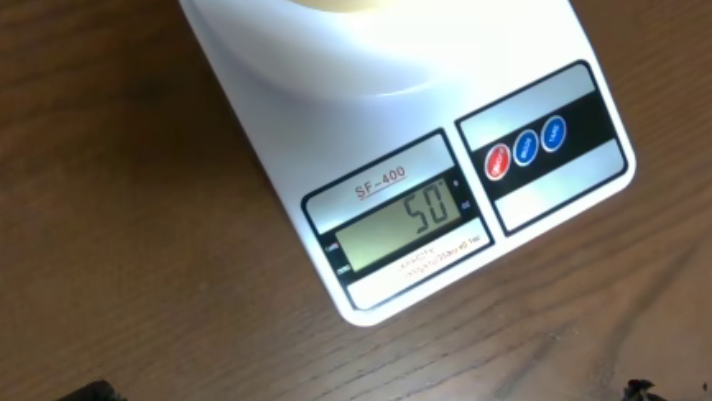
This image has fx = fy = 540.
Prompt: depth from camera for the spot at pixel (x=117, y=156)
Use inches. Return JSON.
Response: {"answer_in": 9.2}

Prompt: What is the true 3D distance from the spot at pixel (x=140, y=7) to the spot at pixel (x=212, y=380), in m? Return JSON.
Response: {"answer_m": 0.165}

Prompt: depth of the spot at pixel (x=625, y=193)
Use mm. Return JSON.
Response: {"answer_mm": 254}

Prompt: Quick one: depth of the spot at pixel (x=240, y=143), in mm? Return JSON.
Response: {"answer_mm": 240}

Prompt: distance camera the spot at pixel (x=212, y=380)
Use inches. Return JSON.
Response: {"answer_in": 9.0}

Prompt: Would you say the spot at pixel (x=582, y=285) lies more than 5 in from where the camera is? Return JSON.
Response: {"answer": true}

